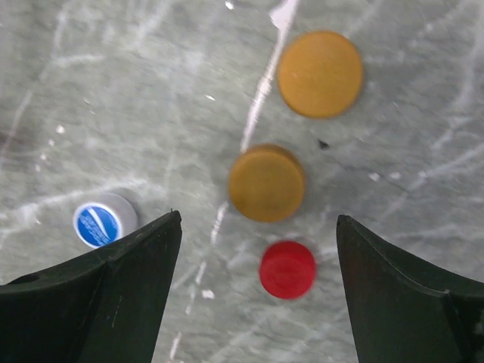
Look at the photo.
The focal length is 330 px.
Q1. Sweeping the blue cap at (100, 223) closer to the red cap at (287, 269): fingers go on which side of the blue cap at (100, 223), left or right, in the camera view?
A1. Left.

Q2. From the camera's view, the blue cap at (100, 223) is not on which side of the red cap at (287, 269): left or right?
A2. Right.

